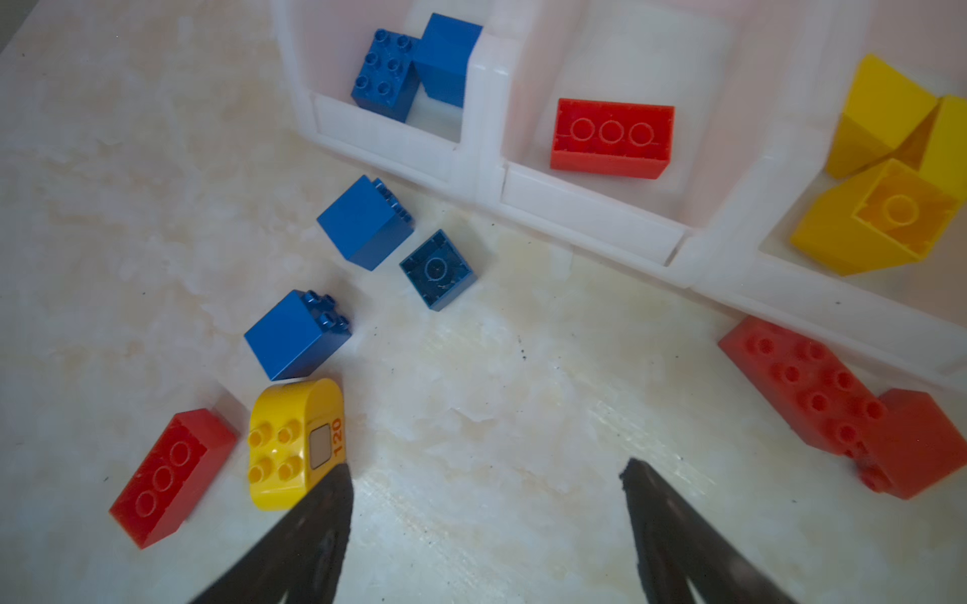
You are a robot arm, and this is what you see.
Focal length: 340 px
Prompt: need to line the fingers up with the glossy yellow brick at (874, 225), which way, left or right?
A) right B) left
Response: A

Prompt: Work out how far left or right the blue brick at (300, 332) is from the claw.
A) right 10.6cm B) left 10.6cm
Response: B

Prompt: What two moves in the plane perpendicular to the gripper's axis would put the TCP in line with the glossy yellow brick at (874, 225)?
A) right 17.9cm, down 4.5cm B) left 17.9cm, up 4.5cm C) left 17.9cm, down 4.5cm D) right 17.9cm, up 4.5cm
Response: D

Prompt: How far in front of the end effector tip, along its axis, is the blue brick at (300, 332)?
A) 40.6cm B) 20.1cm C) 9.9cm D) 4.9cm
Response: C

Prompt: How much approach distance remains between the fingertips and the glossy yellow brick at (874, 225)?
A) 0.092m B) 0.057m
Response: A

